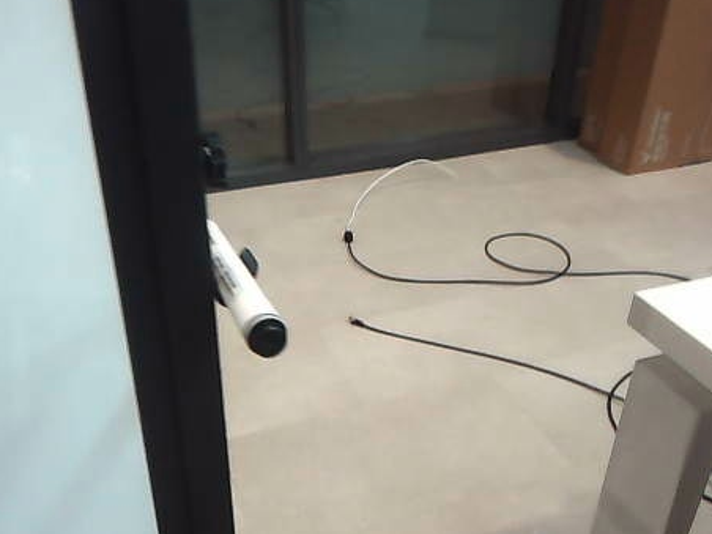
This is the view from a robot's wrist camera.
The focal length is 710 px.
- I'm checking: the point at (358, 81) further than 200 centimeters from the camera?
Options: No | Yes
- Yes
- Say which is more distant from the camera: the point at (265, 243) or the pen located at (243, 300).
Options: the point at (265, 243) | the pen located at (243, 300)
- the point at (265, 243)
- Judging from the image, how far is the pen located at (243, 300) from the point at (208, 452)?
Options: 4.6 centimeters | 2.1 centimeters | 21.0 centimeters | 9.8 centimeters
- 9.8 centimeters
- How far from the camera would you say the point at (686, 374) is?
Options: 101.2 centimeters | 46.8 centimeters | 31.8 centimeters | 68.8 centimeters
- 46.8 centimeters
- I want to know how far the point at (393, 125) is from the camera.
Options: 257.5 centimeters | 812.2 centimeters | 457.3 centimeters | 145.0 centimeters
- 257.5 centimeters
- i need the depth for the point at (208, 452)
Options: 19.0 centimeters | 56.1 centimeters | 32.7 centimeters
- 32.7 centimeters
